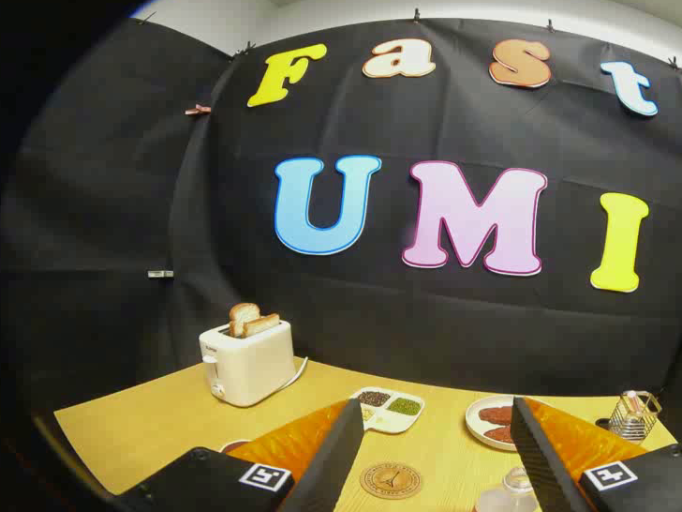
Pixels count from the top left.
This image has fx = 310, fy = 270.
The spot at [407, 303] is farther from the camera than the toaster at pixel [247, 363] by 17.7 centimeters.
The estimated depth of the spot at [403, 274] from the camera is 75.3 centimeters.
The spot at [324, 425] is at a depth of 11.5 centimeters.
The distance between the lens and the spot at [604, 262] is 55.0 centimeters.
